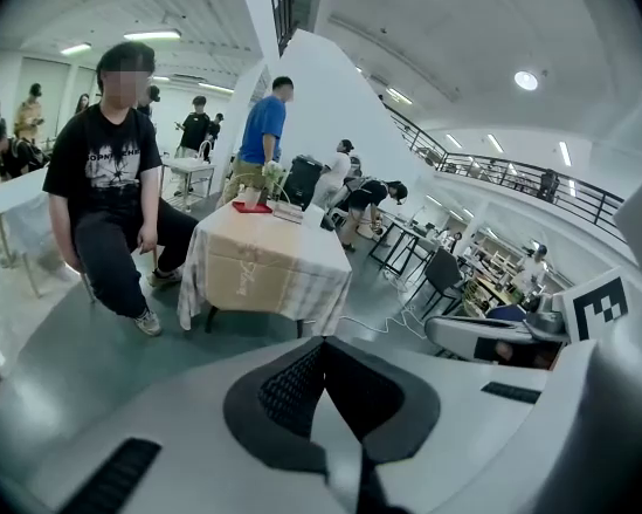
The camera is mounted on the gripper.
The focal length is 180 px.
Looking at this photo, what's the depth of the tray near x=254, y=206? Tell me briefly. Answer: I'd estimate 33.7 in.
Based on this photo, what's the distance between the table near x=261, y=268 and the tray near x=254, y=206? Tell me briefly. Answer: roughly 15.7 in
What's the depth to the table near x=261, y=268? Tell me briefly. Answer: It's roughly 24.8 in from the lens.
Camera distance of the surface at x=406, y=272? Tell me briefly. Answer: About 115.4 in.
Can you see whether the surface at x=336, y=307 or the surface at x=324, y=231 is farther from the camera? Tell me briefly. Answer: The surface at x=324, y=231, by depth.
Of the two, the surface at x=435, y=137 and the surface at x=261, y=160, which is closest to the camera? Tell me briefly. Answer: The surface at x=261, y=160 is in front.
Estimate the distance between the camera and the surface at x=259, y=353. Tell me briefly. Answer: 3.2 in from the camera.
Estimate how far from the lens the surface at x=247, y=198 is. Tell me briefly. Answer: 32.6 in or so.
